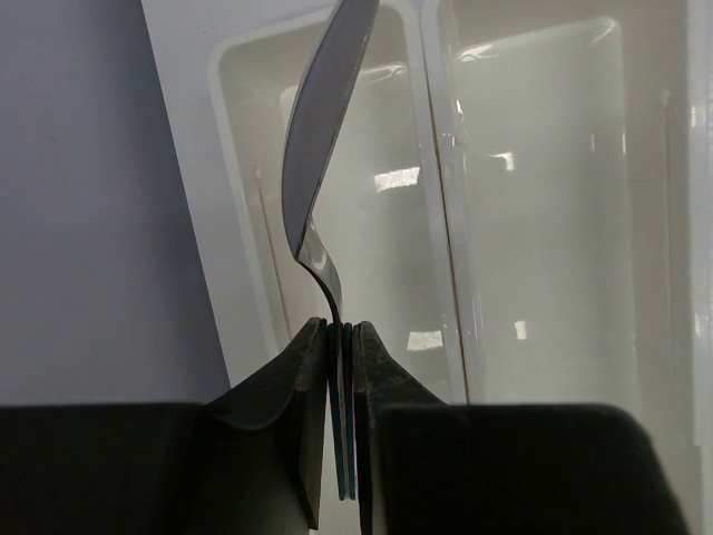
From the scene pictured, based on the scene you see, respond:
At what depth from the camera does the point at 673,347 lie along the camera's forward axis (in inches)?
7.34

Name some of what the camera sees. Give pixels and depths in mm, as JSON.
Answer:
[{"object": "utensil", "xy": [318, 167], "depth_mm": 104}]

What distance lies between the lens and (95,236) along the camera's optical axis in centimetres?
25.1

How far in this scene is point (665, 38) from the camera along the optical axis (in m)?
0.167

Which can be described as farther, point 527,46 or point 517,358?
point 517,358

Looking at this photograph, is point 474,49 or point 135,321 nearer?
point 474,49

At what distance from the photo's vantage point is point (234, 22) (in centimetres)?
25.2

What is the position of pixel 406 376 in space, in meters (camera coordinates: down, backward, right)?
(0.021, -0.091, 0.010)

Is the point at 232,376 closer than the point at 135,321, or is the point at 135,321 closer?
the point at 135,321

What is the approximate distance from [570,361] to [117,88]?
32.0 centimetres

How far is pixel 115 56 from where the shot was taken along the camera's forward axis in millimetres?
271

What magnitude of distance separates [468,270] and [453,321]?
0.079 feet

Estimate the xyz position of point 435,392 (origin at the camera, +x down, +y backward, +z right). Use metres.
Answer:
(0.073, -0.267, 0.046)

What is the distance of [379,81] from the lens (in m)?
0.235

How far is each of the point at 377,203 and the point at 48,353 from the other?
0.619 ft

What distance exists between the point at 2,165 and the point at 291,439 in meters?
0.228

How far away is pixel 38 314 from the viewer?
0.215 meters

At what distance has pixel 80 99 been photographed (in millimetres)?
249
